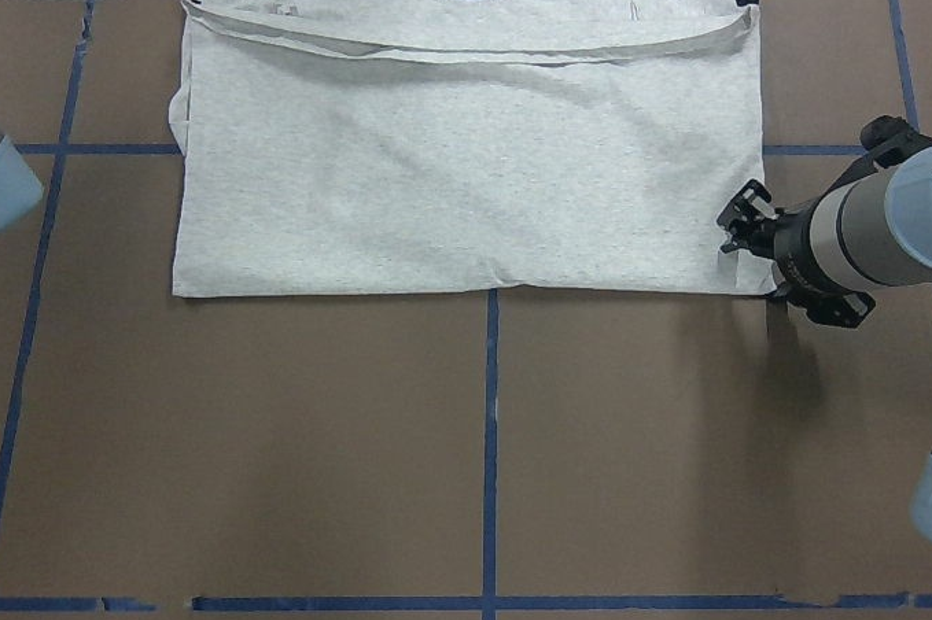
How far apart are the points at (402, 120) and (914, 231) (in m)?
0.505
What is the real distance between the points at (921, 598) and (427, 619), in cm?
39.2
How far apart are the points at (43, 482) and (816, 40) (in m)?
0.806
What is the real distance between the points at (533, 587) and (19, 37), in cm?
71.1
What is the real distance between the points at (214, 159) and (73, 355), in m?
0.208
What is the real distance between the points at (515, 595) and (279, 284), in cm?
32.9
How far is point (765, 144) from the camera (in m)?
0.892
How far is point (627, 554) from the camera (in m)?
0.769
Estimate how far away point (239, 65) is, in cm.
89.9
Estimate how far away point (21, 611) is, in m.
0.755
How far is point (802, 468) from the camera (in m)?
0.795
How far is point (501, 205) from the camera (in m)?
0.865
